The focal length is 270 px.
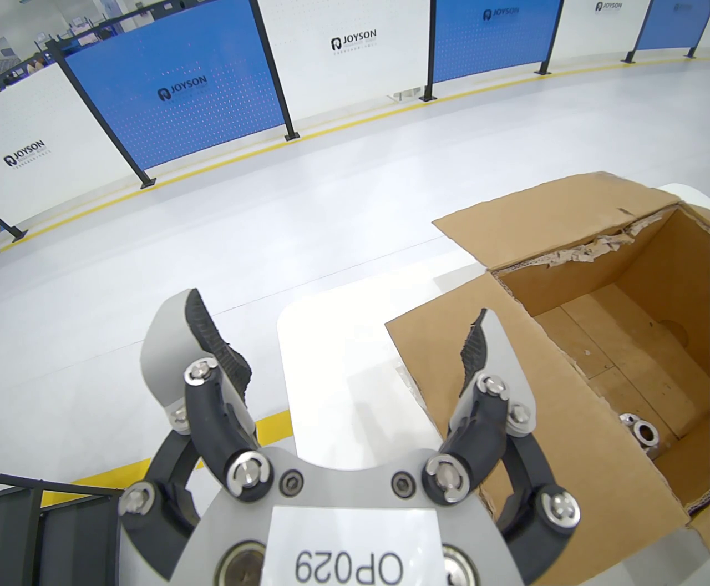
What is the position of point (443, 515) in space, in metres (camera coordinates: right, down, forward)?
(0.025, 0.056, 0.066)

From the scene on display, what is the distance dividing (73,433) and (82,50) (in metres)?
2.508

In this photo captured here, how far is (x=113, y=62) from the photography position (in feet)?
5.706

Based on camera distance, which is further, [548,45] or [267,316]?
[548,45]

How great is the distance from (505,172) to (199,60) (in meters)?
2.397

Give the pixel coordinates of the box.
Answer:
[554,399]

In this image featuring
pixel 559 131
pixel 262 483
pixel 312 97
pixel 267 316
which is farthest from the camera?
pixel 312 97

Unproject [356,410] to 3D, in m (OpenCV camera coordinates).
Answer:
(0.017, 0.151, 0.362)

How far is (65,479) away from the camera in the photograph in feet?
3.090

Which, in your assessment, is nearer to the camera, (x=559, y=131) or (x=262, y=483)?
(x=262, y=483)

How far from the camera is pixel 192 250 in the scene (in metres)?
1.674

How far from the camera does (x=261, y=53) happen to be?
6.537ft

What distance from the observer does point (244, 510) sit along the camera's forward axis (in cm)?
6.8

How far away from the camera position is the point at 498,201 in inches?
13.49

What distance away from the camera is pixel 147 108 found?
2016 millimetres

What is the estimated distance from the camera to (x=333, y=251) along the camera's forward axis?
1484 mm

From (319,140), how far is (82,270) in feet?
6.946

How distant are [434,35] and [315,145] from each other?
139.6cm

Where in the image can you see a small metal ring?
[643, 430]
